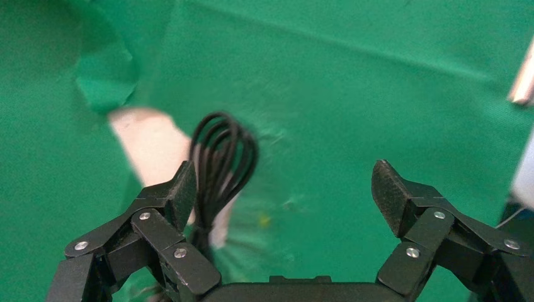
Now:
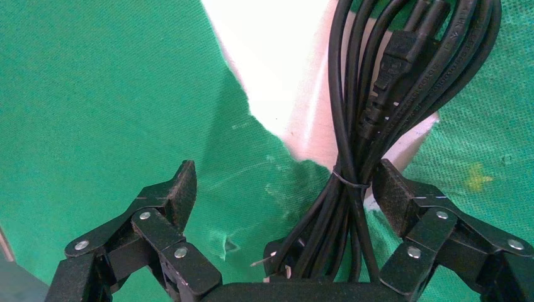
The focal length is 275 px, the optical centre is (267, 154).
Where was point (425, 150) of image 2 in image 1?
[235, 204]
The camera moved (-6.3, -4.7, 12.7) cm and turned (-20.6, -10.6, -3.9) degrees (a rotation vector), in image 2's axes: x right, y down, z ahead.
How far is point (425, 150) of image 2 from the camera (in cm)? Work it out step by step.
In image 1: (235, 204)
Lens distortion: small
With the camera's turn undone = (235, 204) rotated by (20.6, 10.6, 3.9) degrees = (287, 103)
Shift in x = 287 - 425 = -138 px
Pixels from centre = 287 - 267 = 20 px
Depth = (focal length * move right - pixels from centre * move ahead) / shift = (275 * (-6.3) - 20 * 12.7) / (-138) = (-1732.5 - 254) / (-138) = -1986.5 / (-138) = 14.4 cm
